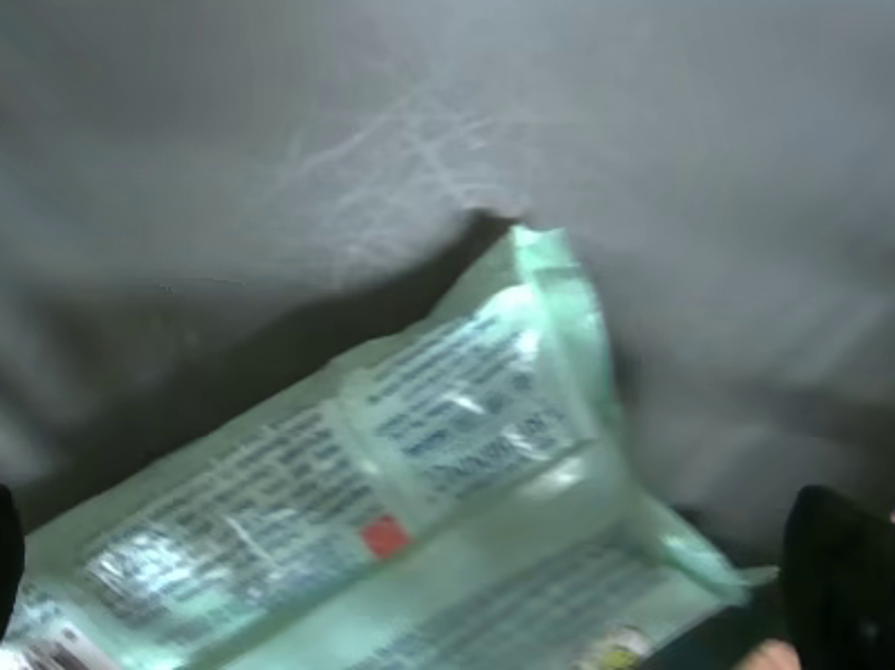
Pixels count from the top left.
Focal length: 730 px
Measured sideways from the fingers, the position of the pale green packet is 16 millimeters to the right.
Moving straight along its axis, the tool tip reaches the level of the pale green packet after 13 millimeters.
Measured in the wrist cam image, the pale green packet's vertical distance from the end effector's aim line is 19 millimeters down.
